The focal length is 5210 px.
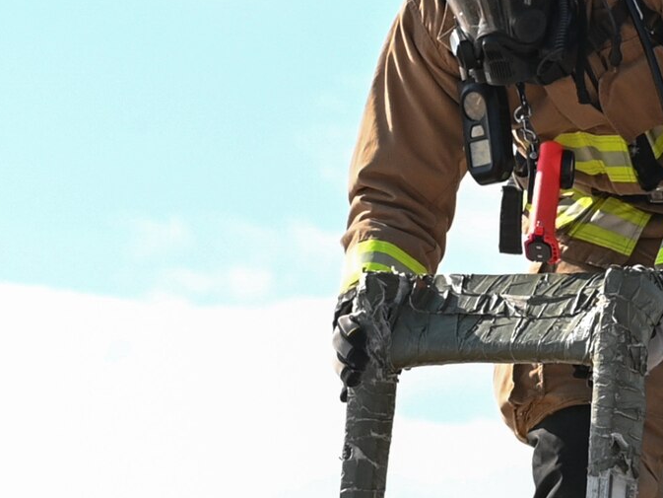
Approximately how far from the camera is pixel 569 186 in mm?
11813

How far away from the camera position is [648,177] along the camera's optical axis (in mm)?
11665

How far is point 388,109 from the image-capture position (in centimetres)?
1210

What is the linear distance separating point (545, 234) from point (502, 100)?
1.45ft

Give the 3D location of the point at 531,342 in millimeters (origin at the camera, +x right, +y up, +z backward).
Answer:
(386, -180, -10057)

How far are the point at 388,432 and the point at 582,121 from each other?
1285 millimetres

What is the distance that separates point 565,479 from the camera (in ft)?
37.6

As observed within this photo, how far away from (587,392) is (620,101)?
2.13ft

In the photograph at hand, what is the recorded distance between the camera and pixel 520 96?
38.1ft

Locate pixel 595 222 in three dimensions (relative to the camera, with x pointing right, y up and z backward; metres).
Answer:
(0.60, 0.06, -11.95)

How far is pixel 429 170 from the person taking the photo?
1203 centimetres

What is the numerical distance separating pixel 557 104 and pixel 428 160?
1.77 ft

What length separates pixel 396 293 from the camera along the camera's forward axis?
10.5m

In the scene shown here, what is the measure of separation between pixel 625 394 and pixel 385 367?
0.82 metres

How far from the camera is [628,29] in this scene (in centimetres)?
1132

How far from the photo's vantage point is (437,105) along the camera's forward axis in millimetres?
12015

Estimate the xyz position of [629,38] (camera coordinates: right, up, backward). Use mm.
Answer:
(648, 456, -11320)

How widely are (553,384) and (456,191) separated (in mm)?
721
